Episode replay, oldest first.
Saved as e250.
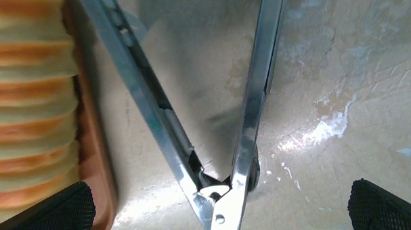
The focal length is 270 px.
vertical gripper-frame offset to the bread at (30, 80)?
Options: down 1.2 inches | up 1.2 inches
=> up 1.2 inches
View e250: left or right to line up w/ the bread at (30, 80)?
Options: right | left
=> left
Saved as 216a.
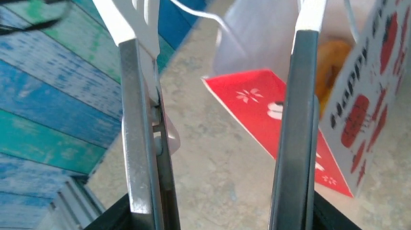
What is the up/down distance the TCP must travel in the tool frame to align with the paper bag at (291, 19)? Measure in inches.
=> Up 0.7 inches.
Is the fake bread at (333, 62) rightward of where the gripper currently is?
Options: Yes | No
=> Yes
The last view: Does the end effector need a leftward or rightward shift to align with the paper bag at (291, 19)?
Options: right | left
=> right
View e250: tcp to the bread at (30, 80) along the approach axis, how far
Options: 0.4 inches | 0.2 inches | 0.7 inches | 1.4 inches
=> 1.4 inches
